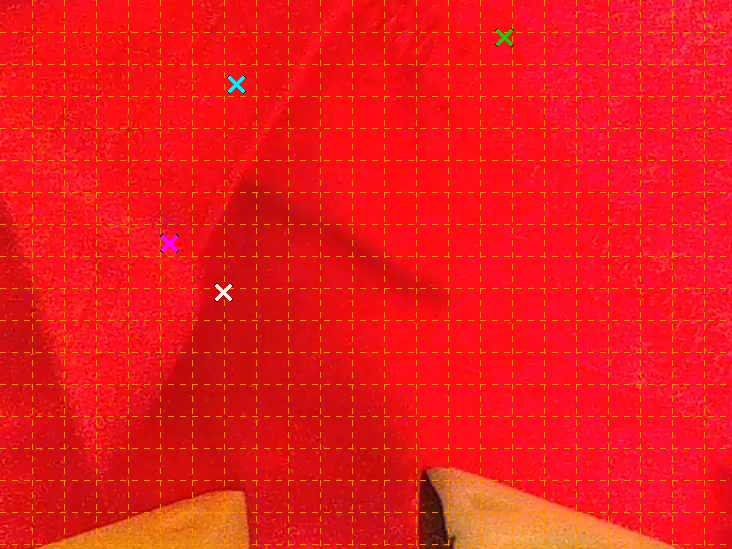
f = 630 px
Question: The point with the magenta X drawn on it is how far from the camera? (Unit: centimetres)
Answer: 8.9 centimetres

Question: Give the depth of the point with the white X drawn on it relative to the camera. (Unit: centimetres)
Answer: 9.5 centimetres

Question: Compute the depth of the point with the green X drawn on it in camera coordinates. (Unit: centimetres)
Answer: 9.2 centimetres

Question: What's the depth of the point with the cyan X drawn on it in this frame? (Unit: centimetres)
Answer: 8.6 centimetres

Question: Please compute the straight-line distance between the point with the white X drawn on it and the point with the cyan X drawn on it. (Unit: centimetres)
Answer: 3.1 centimetres

